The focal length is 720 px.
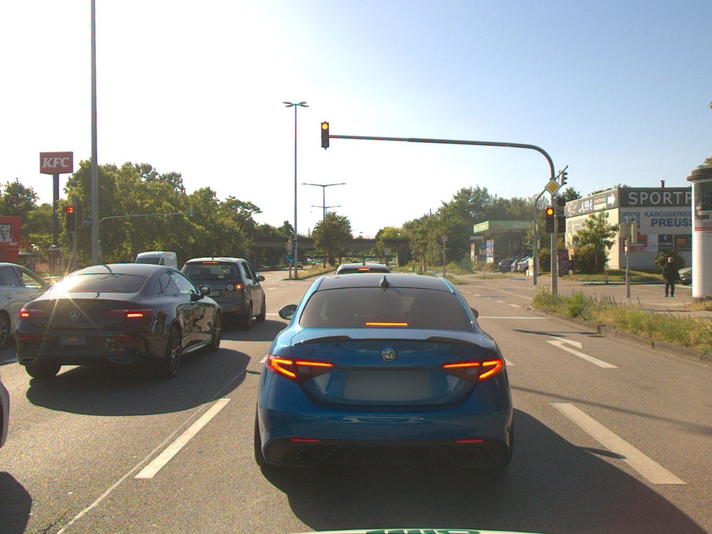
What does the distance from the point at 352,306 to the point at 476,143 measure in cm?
2080

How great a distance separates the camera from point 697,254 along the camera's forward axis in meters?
22.5

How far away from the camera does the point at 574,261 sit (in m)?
55.1

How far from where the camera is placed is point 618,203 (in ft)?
180

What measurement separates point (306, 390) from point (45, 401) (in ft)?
15.7

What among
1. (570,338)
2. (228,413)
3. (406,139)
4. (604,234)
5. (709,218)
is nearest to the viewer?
(228,413)

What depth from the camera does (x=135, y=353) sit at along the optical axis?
8.79 metres

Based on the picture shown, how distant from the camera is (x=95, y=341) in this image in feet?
28.3

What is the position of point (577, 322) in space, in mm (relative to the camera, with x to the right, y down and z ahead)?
(5890, 1416, 18904)

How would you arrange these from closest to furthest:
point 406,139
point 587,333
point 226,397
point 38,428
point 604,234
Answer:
point 38,428 < point 226,397 < point 587,333 < point 406,139 < point 604,234

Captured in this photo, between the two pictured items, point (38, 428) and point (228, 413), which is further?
point (228, 413)

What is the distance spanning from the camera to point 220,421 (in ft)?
22.7

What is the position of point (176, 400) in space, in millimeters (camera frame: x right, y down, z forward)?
(-1970, 1394, 7994)

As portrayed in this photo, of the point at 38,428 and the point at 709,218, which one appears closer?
the point at 38,428

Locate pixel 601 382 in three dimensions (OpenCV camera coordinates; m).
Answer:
(3.25, 1.45, 9.39)

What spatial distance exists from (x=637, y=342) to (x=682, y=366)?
11.1 ft

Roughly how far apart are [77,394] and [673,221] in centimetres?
5423

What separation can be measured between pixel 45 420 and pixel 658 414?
6.23m

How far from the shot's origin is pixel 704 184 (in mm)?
22181

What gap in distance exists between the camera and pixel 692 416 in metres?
7.35

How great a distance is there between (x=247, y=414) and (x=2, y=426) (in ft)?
8.39

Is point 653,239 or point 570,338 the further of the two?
point 653,239

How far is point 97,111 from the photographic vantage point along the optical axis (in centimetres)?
2594
